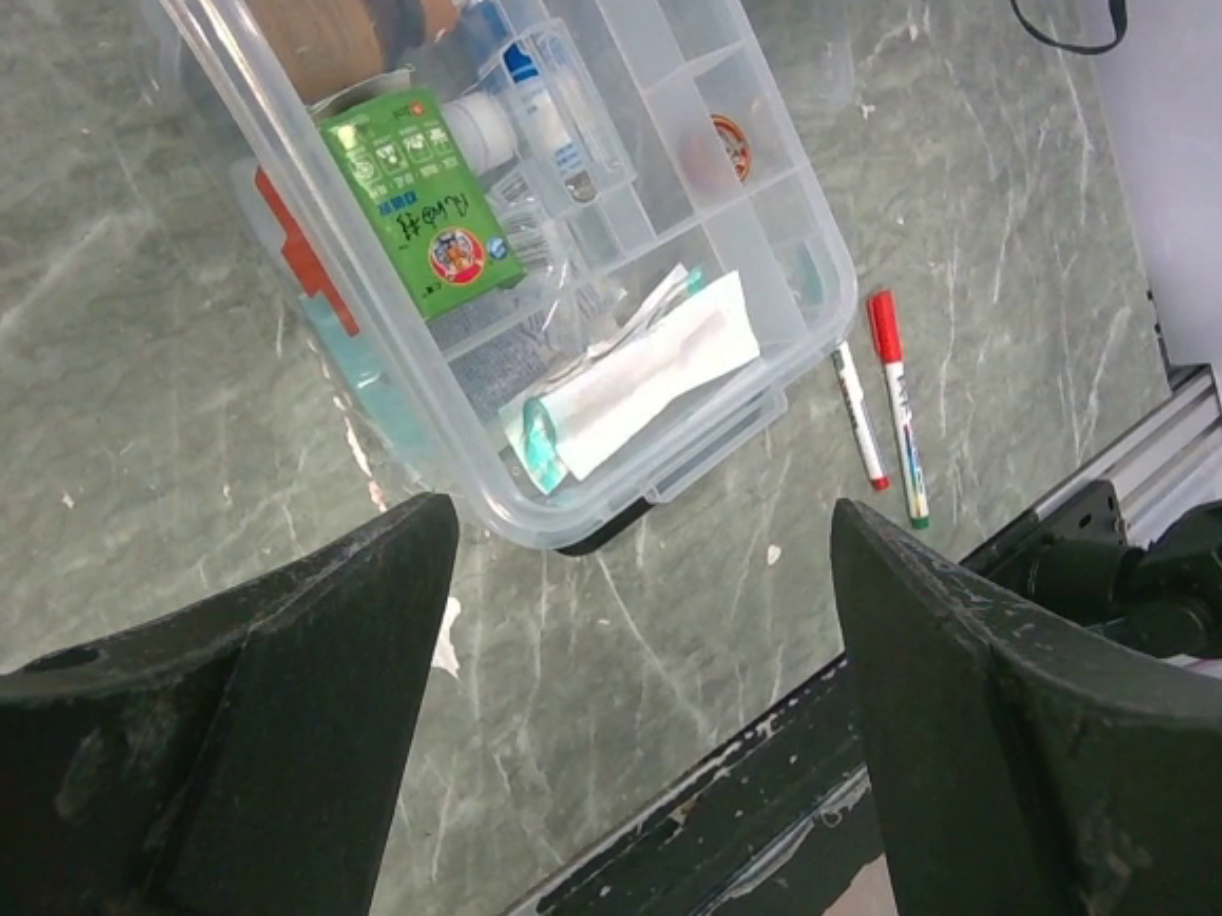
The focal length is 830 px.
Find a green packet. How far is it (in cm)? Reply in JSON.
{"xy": [423, 220], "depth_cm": 21.5}
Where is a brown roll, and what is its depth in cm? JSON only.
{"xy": [328, 20], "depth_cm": 28.6}
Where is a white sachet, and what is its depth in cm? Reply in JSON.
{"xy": [644, 368], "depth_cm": 25.5}
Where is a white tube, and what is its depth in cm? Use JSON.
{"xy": [554, 98], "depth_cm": 24.1}
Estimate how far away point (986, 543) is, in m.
0.53
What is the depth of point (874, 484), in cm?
47.2
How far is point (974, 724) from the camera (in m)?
0.08
